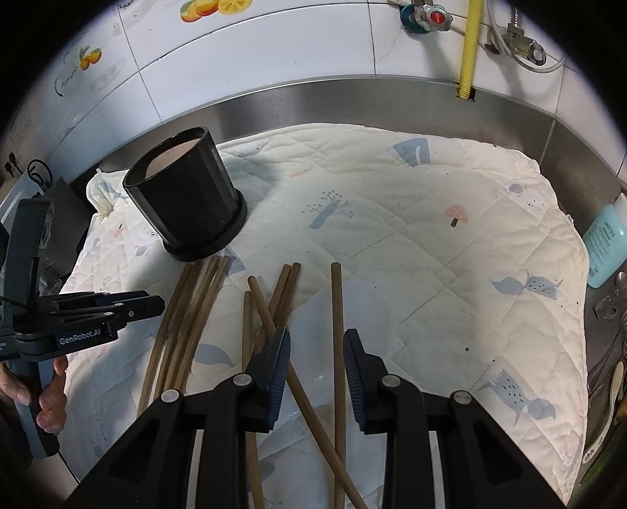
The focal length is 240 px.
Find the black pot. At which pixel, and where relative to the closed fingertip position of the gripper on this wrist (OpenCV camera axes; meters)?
(184,204), offset (-0.119, -0.097, 0.061)

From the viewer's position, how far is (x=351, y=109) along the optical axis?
0.253 meters

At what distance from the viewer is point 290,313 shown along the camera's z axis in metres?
0.190

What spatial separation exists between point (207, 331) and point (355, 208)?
0.188 meters

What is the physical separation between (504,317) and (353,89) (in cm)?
29.4

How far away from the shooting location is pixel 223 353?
179mm

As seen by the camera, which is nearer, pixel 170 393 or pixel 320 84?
pixel 170 393

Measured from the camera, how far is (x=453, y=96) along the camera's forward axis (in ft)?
0.693

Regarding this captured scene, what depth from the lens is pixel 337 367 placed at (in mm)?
146

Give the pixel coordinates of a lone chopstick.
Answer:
[337,333]

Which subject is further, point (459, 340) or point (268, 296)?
point (268, 296)

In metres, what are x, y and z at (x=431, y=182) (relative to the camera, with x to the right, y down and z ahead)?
(0.137, -0.103, 0.244)

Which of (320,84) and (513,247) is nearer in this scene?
(513,247)

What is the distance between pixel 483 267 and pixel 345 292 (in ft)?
0.433

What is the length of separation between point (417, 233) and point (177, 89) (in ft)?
1.251

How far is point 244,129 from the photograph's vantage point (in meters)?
0.282

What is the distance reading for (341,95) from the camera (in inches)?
9.40

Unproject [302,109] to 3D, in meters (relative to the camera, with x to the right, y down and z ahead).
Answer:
(-0.015, -0.206, 0.258)

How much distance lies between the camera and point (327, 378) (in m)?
0.155
